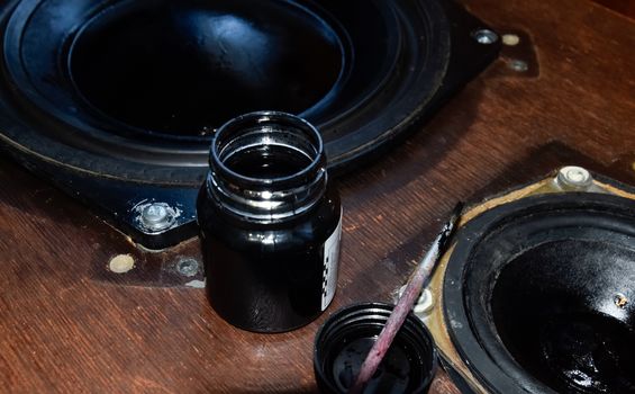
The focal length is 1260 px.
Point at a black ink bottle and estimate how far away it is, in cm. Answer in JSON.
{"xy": [269, 224], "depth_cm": 38.7}
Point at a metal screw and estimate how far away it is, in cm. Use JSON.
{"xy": [574, 178], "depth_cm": 47.2}
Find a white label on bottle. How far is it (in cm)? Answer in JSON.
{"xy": [330, 266], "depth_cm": 41.3}
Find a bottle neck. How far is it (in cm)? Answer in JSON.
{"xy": [266, 168], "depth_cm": 41.3}
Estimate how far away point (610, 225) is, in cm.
45.5
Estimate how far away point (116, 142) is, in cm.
46.8
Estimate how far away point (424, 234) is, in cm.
45.9
